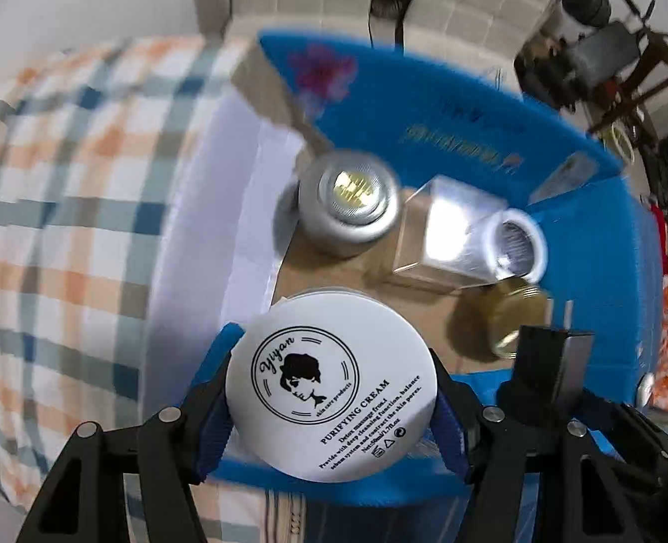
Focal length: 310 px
| depth at the blue box seen at (472, 131) | 202 millimetres. |
| depth at the silver tin seen at (350, 196) | 194 millimetres. |
| depth at the spot at (468, 197) | 206 millimetres. |
| depth at the spot at (354, 532) | 217 millimetres. |
